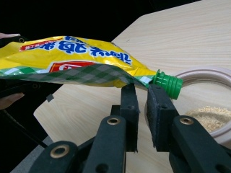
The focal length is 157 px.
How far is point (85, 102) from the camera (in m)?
0.377
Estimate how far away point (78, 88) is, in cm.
45.3
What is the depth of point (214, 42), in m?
0.314
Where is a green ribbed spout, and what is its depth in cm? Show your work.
Pixel: (167, 84)
Edges: (152, 78), (180, 90)
Size in pixels = √((180 − 152)² + (90 − 78)²) = 30 px
True size ≈ 2.0 cm
Distance from the camera = focal length × true size ÷ size in pixels = 157 × 2.0 ÷ 30 = 10.5 cm
